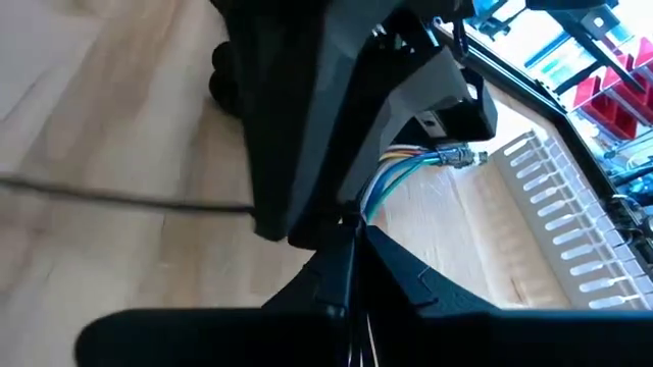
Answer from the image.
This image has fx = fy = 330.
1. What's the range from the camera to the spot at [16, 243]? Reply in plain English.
Its depth is about 106 mm.
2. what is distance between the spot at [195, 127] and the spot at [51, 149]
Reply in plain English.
About 59 mm.
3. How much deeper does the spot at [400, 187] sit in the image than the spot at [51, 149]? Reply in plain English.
Around 108 mm deeper.
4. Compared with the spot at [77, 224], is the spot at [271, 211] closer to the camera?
Yes.
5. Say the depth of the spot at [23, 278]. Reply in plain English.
It's about 102 mm away.
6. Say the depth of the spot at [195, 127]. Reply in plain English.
Looks like 168 mm.
